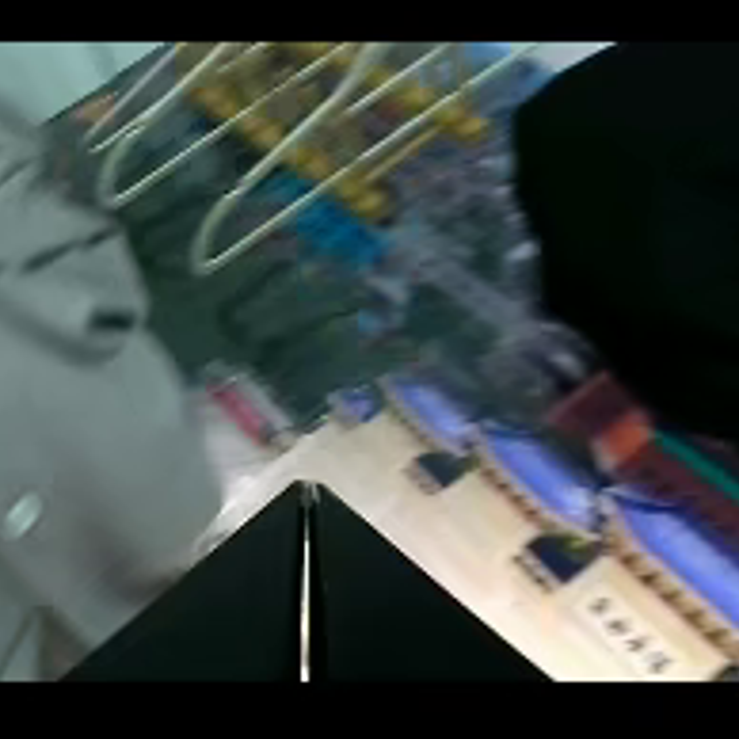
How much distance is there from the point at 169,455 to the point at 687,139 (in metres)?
0.37

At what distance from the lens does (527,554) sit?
474 mm

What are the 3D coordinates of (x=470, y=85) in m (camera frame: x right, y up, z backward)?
(0.087, 0.247, -0.783)

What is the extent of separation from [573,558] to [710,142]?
23.9 centimetres

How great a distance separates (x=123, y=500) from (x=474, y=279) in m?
0.28

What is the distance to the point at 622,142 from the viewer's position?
0.52 meters

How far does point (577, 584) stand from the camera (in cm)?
45.6

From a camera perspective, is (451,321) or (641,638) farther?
(451,321)

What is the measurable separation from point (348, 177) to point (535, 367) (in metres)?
0.27

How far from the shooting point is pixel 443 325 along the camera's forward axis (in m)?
0.60

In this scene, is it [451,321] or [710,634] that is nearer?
[710,634]

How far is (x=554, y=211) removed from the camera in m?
0.54

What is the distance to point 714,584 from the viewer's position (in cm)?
44.0

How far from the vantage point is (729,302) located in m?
0.46

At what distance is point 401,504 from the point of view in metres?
0.52

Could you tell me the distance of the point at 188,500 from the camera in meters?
0.55

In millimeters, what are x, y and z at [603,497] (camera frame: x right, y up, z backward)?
(127, -70, -486)

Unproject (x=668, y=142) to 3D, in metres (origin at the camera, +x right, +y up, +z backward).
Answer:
(0.165, 0.126, -0.508)

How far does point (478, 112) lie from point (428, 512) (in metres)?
0.39

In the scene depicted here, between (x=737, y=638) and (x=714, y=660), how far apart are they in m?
0.02
